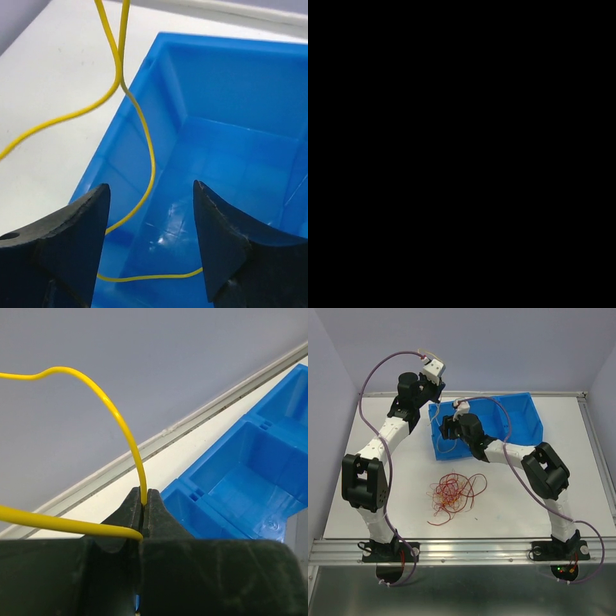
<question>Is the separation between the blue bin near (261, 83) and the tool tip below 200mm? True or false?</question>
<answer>true</answer>
